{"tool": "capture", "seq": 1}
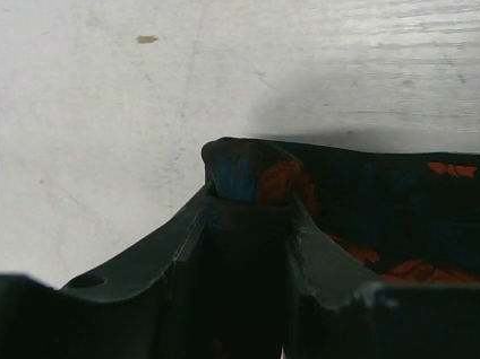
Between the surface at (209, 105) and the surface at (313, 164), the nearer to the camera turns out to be the surface at (313, 164).
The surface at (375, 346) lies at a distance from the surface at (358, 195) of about 0.115 metres.
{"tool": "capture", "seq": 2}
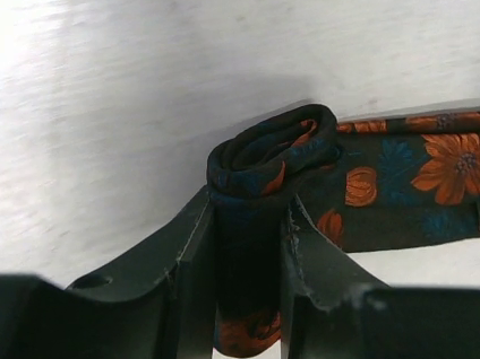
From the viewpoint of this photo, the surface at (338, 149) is 0.164 metres away.
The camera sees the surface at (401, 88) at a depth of 0.178 metres.
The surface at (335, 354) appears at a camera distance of 0.031 metres.
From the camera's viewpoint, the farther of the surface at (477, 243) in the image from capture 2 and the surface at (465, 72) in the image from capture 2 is the surface at (477, 243) in the image from capture 2.
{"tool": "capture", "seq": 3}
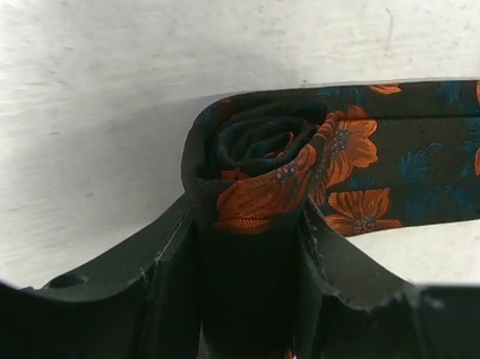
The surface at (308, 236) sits 0.107 metres from the camera.
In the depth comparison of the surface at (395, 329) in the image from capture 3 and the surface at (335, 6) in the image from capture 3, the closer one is the surface at (395, 329) in the image from capture 3.
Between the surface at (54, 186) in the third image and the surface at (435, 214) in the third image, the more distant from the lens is the surface at (435, 214) in the third image.
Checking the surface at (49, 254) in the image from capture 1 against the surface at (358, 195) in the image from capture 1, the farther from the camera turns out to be the surface at (49, 254) in the image from capture 1.
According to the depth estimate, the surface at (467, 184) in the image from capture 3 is 0.218 metres from the camera.
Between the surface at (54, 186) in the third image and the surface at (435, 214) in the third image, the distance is 0.177 metres.
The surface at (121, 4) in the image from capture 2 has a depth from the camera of 0.142 metres.
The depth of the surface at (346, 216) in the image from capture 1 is 0.150 metres.
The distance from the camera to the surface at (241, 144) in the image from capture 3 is 0.134 metres.
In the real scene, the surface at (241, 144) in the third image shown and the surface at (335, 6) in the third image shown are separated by 0.084 metres, point to point.
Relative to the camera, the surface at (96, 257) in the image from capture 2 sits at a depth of 0.175 metres.
